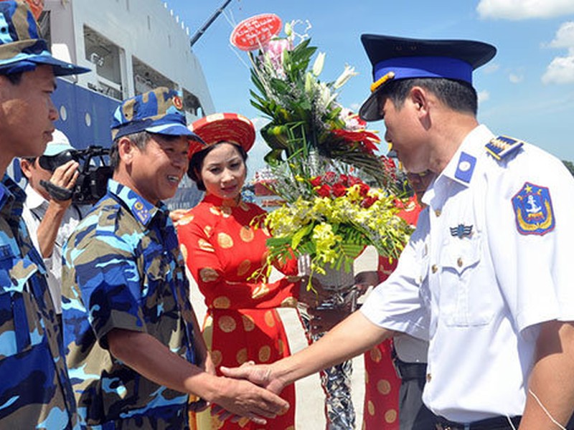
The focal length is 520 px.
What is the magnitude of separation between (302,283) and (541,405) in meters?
1.39

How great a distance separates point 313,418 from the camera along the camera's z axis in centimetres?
386

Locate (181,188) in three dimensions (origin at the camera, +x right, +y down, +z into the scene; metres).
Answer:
(-2.79, -0.71, 13.55)

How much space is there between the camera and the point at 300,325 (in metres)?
6.22

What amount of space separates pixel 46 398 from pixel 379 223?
153 cm

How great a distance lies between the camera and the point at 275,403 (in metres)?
2.10

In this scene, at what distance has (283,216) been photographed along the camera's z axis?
7.87 feet

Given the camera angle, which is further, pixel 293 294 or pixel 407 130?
pixel 293 294

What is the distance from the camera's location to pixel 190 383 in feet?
5.69

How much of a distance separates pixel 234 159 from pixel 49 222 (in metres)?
1.09

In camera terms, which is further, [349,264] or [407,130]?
[349,264]

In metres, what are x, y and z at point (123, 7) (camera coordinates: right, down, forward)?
(-4.00, -5.09, 12.50)

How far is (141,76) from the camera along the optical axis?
1532 cm

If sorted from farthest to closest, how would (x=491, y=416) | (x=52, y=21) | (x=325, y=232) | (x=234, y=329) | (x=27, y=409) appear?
(x=52, y=21) → (x=234, y=329) → (x=325, y=232) → (x=491, y=416) → (x=27, y=409)

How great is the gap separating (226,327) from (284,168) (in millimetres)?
880

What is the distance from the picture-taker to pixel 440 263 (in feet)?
5.10

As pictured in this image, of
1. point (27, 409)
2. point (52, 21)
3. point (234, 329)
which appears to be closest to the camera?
point (27, 409)

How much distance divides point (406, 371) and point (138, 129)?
153 centimetres

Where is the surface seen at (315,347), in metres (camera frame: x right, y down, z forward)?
(0.11, 0.53, 2.07)

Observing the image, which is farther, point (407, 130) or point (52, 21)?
point (52, 21)

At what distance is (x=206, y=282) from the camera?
8.39 feet

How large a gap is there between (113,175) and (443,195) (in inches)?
49.7

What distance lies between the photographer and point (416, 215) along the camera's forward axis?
3075mm
